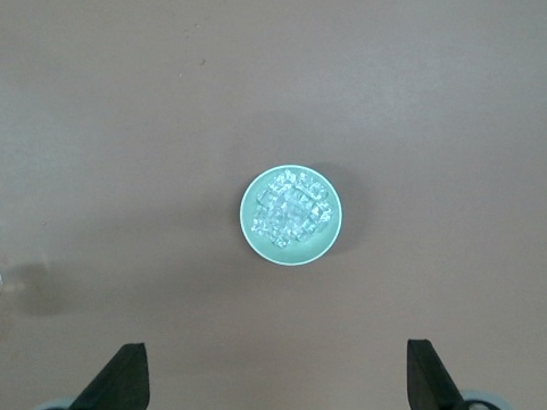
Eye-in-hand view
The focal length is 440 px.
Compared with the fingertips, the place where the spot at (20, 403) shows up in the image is lower.
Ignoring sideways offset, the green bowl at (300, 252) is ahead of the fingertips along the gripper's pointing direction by 43.3 cm.
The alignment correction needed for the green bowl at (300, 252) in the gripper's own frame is 0.6 cm to the right and 7.8 cm down.
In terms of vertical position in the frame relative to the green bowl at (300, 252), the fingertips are further down.
